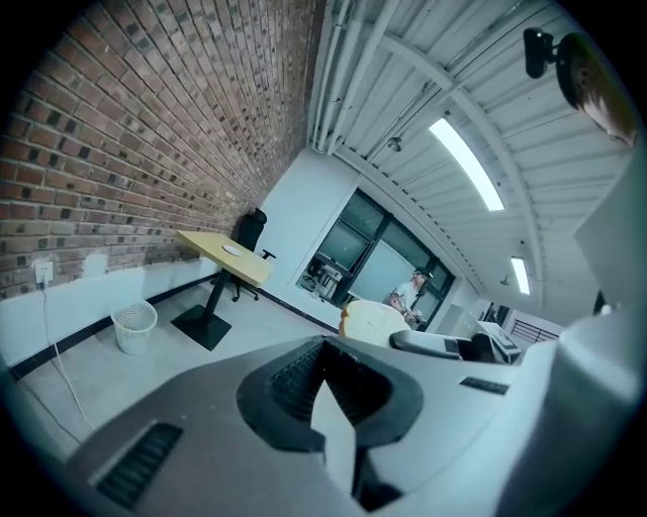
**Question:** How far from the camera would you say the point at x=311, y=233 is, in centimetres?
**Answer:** 253.1 centimetres.

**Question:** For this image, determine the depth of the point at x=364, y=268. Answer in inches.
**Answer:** 122.5 inches.

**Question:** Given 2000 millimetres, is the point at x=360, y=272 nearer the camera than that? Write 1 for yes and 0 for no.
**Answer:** 0

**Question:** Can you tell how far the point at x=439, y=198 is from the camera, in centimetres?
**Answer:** 216.7 centimetres.

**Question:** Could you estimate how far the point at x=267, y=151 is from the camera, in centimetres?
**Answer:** 144.3 centimetres.

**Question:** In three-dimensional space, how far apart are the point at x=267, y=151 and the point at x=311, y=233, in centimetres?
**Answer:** 140.3 centimetres.

